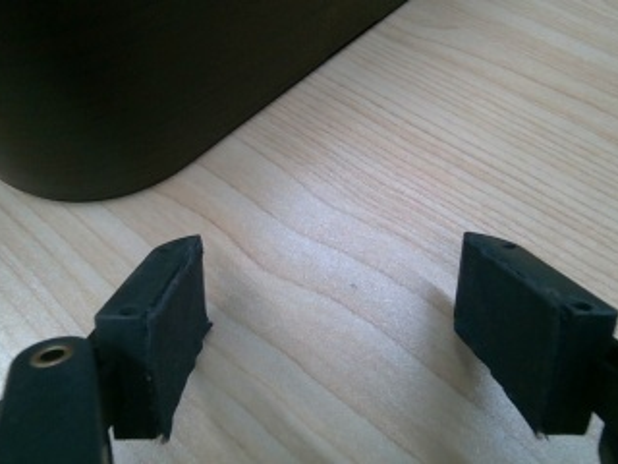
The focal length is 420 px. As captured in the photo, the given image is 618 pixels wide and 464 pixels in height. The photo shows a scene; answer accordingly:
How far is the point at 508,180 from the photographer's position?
13.0cm

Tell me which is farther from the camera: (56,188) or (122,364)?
(56,188)

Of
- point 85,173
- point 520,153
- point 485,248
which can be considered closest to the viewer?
point 485,248

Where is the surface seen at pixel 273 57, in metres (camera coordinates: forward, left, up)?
(0.129, 0.011, 0.054)

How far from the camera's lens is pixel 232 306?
0.353 feet

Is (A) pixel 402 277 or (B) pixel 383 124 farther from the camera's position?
(B) pixel 383 124

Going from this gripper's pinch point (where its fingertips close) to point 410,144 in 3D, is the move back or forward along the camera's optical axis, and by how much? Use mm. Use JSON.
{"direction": "forward", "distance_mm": 24}

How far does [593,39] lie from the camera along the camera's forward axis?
165 mm

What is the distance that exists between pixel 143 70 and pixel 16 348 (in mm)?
75

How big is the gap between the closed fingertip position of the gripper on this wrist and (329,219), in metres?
0.013

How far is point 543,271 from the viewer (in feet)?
0.235

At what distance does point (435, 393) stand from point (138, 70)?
101 mm

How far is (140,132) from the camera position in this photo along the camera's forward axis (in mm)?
108

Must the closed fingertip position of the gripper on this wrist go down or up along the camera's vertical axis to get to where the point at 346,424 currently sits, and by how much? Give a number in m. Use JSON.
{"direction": "down", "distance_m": 0.037}

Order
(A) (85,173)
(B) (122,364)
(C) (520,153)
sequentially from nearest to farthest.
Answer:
(B) (122,364) < (A) (85,173) < (C) (520,153)

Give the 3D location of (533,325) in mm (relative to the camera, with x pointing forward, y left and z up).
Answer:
(67, -35, -15)

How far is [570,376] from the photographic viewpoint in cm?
6.4

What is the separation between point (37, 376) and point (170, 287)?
0.071 ft

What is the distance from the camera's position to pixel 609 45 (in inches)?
6.45

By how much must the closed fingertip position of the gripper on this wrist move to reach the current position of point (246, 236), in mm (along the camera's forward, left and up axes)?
(5, 23, 5)

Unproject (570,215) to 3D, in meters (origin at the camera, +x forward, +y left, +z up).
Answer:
(0.124, -0.076, 0.005)

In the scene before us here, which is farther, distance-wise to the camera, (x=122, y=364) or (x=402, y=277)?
(x=402, y=277)

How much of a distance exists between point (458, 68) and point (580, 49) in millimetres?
50

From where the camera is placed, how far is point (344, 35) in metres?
0.153

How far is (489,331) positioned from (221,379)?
6.0cm

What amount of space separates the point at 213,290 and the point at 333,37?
0.323ft

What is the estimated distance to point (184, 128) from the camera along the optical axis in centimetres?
11.8
